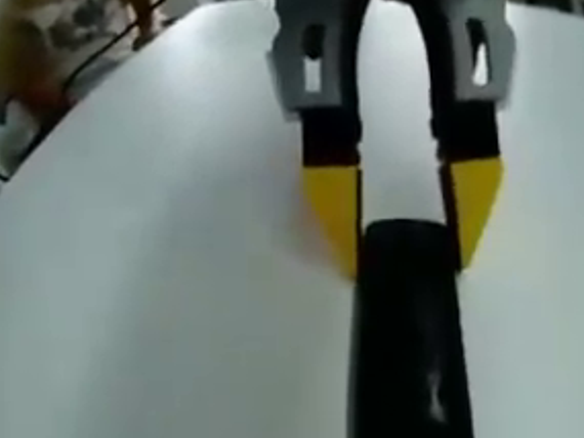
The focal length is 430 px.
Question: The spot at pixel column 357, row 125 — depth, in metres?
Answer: 0.160 metres

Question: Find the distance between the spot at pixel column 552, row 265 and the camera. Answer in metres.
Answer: 0.172 metres

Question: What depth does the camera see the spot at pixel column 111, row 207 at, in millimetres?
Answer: 255 millimetres

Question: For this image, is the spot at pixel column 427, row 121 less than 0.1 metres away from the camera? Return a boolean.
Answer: false

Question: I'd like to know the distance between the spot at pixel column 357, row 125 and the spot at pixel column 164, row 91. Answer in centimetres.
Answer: 27.6 centimetres

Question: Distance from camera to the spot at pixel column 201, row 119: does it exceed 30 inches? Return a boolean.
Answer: false

